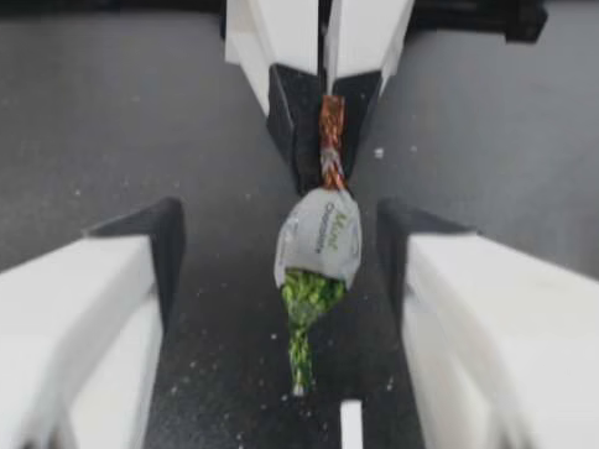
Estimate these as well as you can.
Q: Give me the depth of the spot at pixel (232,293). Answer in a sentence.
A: In this image, the depth of the spot at pixel (232,293) is roughly 41.6 cm.
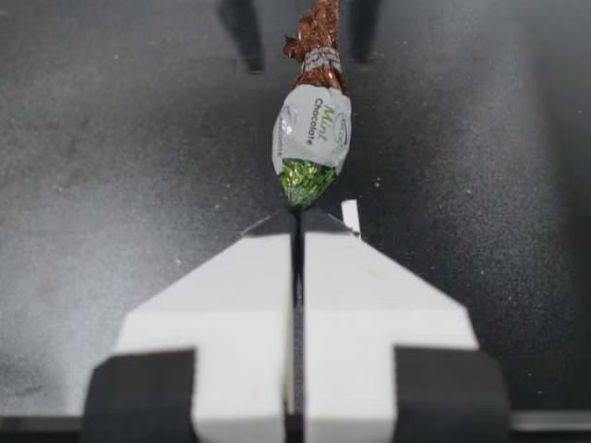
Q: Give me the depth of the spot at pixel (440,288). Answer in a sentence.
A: In this image, the depth of the spot at pixel (440,288) is roughly 34.4 cm.
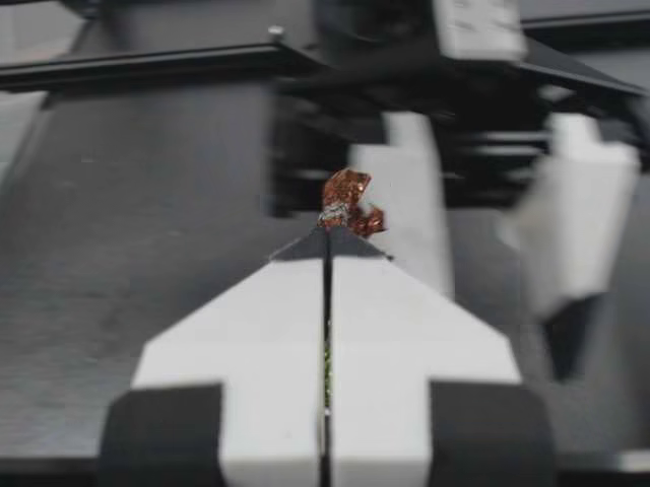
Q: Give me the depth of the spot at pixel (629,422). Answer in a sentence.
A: In this image, the depth of the spot at pixel (629,422) is roughly 34.5 cm.
